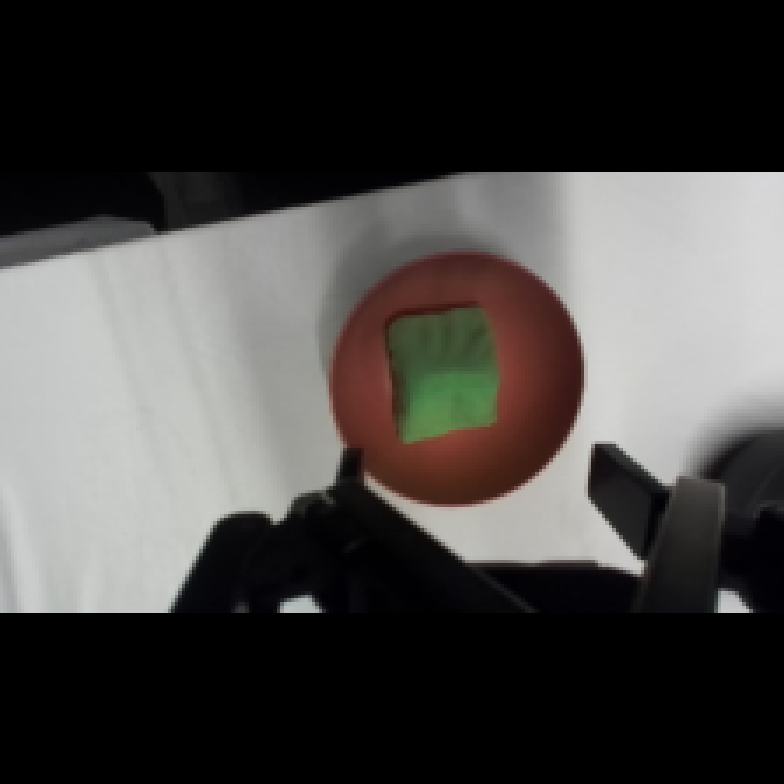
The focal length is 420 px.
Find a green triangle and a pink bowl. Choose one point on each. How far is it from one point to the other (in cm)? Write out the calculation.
Green triangle: pixel (442, 372), depth ≈ 30.1 cm
Pink bowl: pixel (533, 334), depth ≈ 31.2 cm
Difference in the image plane ≈ 7.4 cm
Depth difference = 31.2 - 30.1 = 1.1 cm
Distance = sqrt(difference in the image plane^2 + depth difference^2) = sqrt(7.4^2 + 1.1^2) = 7.5 cm
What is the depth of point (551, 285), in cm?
33.5
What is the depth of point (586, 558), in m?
0.397
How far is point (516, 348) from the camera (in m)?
0.327
